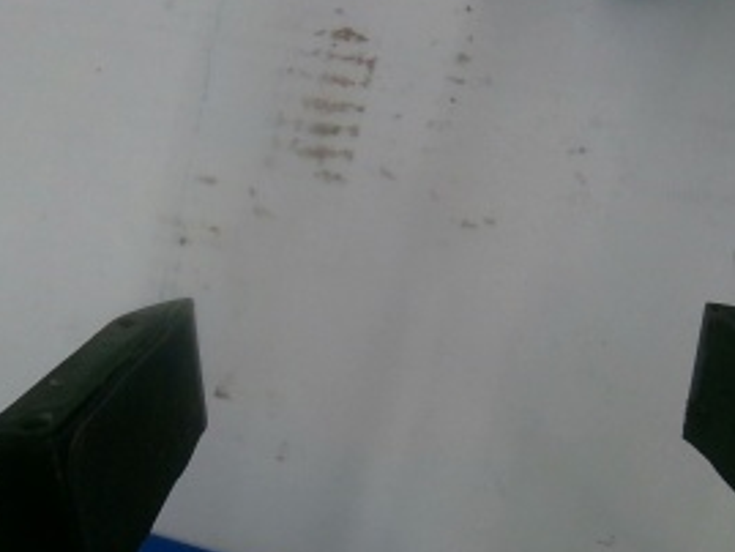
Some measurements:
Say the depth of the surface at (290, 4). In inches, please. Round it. ~11 in
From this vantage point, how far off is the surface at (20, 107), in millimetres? ~293 mm
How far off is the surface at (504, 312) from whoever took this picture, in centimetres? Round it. ~27 cm
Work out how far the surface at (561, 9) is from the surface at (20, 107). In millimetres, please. ~260 mm
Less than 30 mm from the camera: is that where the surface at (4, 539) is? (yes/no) no
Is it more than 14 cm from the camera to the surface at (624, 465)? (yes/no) yes
